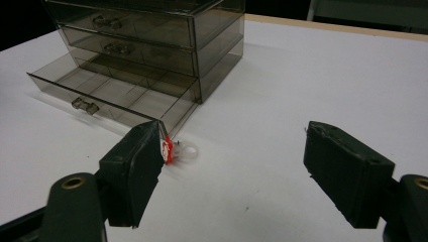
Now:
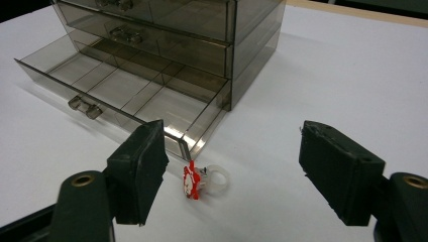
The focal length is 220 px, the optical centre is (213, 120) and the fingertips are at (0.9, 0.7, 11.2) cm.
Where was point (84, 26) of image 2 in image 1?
[84, 45]
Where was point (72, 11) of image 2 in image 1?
[73, 33]
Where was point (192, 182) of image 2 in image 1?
[167, 150]
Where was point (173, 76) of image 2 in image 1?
[155, 79]
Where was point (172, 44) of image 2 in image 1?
[153, 54]
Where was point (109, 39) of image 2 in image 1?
[104, 54]
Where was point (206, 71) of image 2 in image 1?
[180, 72]
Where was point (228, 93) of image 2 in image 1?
[198, 89]
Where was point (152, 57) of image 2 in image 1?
[140, 67]
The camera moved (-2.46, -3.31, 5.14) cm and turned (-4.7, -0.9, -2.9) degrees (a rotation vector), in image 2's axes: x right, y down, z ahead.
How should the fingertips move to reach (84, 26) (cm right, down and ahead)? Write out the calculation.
In image 1: (84, 45)
Lens distortion: small
Corrected for the turn = (84, 45) rotated by (4.7, 0.9, 2.9) degrees = (89, 18)
Parallax in y = 18 - 26 = -8 px, too small to triangulate
Depth by eye: about 24.8 cm
Right of the camera: about -14.7 cm
Down from the camera: about -10.7 cm
From the fingertips = (right, down, depth) - fingertips = (-14.7, -10.7, 24.8) - (0.9, 0.7, 11.2) = (-15.6, -11.4, 13.6) cm
Is that point where the fingertips would close? no
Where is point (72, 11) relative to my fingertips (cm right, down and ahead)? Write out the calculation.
In image 1: (73, 33)
Lens distortion: small
Corrected for the turn = (73, 33) rotated by (4.7, 0.9, 2.9) degrees = (78, 5)
Parallax in x = 78 - 72 = 6 px, too small to triangulate
Depth by eye: about 24.2 cm
Right of the camera: about -15.7 cm
Down from the camera: about -12.1 cm
From the fingertips = (right, down, depth) - fingertips = (-15.7, -12.1, 24.2) - (0.9, 0.7, 11.2) = (-16.6, -12.8, 13.0) cm
Is that point where the fingertips would close? no
